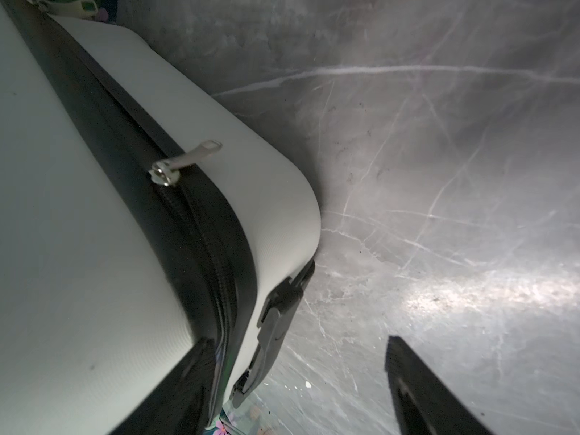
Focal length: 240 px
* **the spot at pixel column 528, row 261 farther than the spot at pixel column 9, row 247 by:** 0.026 m
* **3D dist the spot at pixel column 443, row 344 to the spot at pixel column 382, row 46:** 0.185 m
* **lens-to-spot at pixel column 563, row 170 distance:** 0.101 m
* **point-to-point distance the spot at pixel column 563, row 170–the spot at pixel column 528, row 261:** 0.045 m
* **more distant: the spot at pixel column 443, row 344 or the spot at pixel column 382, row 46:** The spot at pixel column 443, row 344
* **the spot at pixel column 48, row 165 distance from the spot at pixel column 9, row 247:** 0.036 m
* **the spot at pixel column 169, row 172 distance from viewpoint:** 0.114 m
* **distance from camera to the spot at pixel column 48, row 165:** 0.111 m
